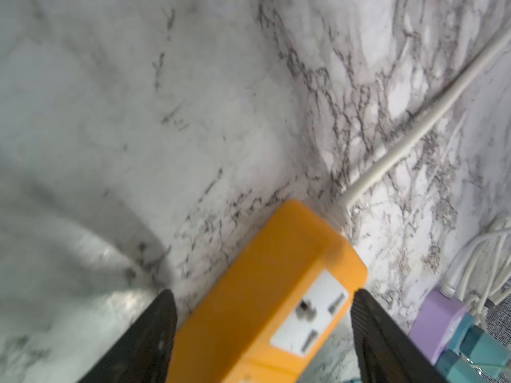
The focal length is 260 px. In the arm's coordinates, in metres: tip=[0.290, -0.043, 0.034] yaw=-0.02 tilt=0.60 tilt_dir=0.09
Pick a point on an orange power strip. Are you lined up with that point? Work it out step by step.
Orange power strip: at (272, 280)
Where the gripper would land if lowered vertically: (231, 264)
Offset right in the picture ≈ 0.010 m
Offset up in the picture ≈ 0.000 m
Picture right, in the arm's axes = (cos(yaw), sin(yaw)) = (cos(-0.02), sin(-0.02)) = (1.000, -0.020)
Picture up, in the arm's axes = (-sin(yaw), cos(yaw)) = (0.020, 1.000)
Move = offset right · picture right + offset up · picture up = 0.010 · (1.000, -0.020) + 0.000 · (0.020, 1.000) = (0.010, 0.000) m
New position = tip + move = (0.290, -0.043) + (0.010, 0.000) = (0.300, -0.043) m
Length of the move = √(0.010² + 0.000²) = 0.010 m
Lined up (within 0.02 m)? 0.010 < 0.02, so yes
